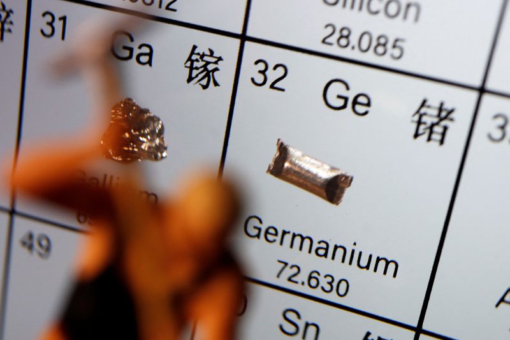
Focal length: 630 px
Can I get the width of the miniature worker figure at pixel <143, 255> in metres? Number only.
Answer: 0.012
